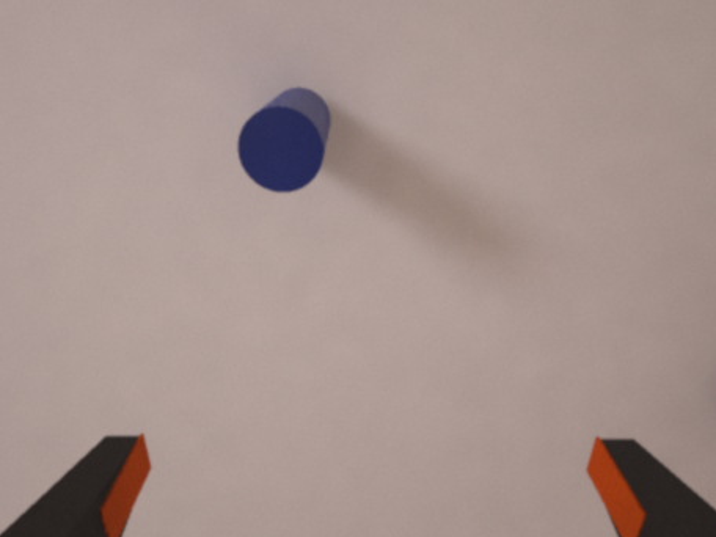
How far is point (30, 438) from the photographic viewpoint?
0.338 meters

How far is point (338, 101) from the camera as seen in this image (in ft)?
0.810

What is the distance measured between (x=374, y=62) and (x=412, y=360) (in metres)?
0.179

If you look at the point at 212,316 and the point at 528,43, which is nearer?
the point at 528,43

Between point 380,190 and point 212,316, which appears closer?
point 380,190

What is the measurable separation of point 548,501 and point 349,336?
0.210 m

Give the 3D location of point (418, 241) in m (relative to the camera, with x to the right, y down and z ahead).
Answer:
(0.035, -0.016, 0.280)

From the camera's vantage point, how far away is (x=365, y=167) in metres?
0.261

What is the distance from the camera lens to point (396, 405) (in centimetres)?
33.1

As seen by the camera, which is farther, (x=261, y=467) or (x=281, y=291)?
(x=261, y=467)

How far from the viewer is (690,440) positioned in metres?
0.348

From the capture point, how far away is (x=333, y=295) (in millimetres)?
294

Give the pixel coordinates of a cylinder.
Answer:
(286,140)

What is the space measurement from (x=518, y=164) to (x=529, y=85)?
4.0cm

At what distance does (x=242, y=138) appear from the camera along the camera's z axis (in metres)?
0.178

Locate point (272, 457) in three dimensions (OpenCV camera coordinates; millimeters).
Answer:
(-61, 135, 349)

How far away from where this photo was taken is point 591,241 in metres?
0.282

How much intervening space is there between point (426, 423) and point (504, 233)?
14.4 centimetres
